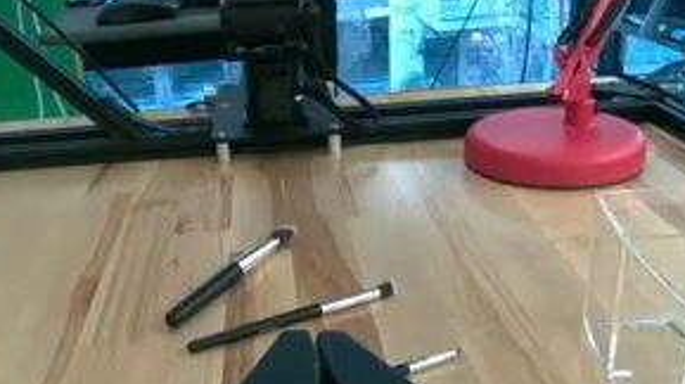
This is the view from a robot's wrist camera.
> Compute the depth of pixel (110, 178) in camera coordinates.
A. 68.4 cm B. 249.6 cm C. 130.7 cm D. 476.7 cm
A. 68.4 cm
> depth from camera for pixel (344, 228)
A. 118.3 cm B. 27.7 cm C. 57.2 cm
C. 57.2 cm
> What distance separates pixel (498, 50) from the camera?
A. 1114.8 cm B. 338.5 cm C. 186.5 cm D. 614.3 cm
B. 338.5 cm
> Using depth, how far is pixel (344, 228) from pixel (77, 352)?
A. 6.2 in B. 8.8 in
B. 8.8 in
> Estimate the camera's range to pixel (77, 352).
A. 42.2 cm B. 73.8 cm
A. 42.2 cm
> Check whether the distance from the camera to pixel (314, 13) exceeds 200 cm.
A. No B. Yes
A. No
